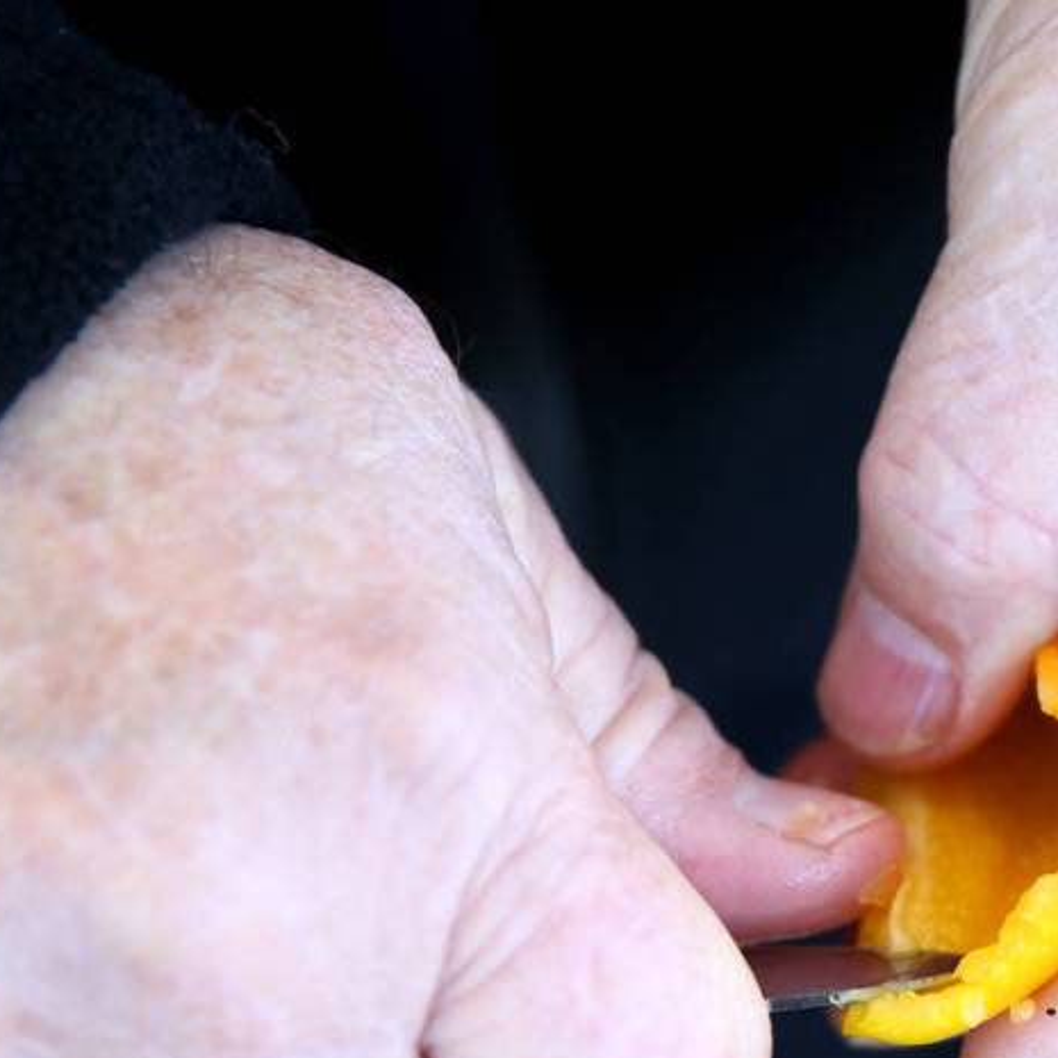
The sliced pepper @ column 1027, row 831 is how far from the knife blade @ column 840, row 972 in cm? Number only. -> 3.2
